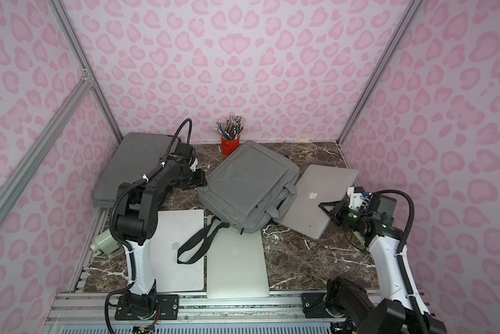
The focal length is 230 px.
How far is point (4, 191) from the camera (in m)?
0.580
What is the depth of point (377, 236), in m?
0.552
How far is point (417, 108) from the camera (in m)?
0.805
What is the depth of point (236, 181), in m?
0.999
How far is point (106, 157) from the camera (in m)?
1.126
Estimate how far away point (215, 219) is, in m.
0.932
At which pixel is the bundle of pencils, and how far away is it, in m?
(230, 130), 1.113 m
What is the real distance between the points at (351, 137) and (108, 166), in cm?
123.0
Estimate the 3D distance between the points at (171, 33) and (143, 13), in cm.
11.3
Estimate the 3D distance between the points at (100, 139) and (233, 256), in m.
0.801
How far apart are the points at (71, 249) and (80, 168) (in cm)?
31.0
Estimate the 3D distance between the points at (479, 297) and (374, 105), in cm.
73.3
